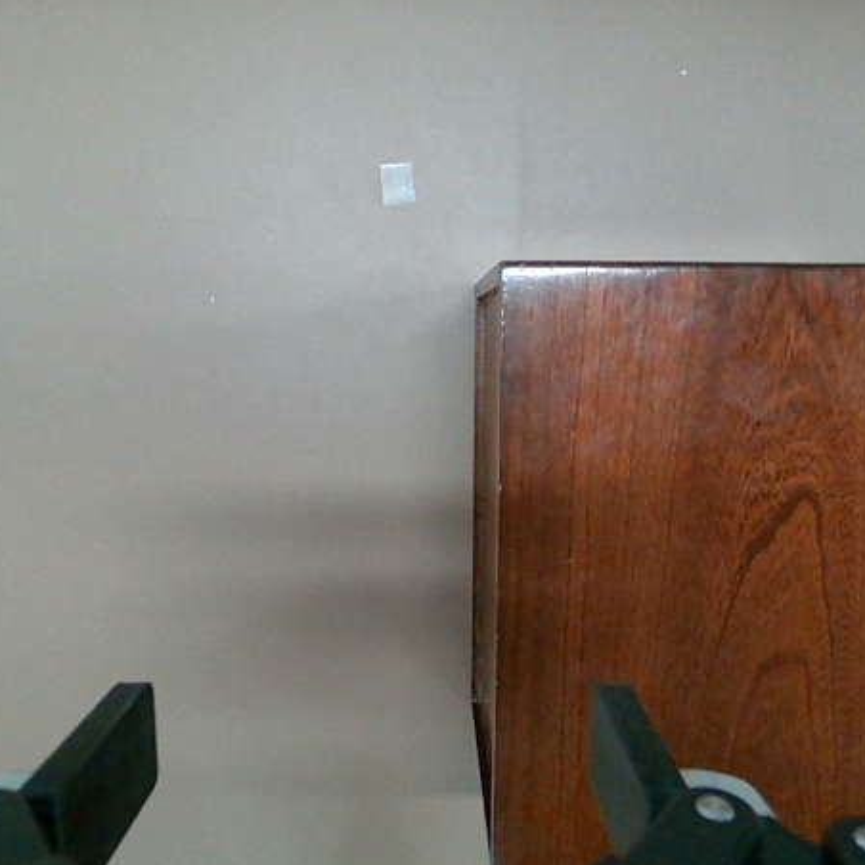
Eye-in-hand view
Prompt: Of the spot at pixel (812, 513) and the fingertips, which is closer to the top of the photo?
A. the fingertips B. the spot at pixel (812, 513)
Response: B

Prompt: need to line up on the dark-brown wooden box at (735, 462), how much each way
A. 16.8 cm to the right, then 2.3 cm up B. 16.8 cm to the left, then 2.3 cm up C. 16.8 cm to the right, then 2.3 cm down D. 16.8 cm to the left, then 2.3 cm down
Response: A

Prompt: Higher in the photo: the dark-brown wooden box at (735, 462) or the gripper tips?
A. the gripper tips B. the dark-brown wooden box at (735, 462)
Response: B

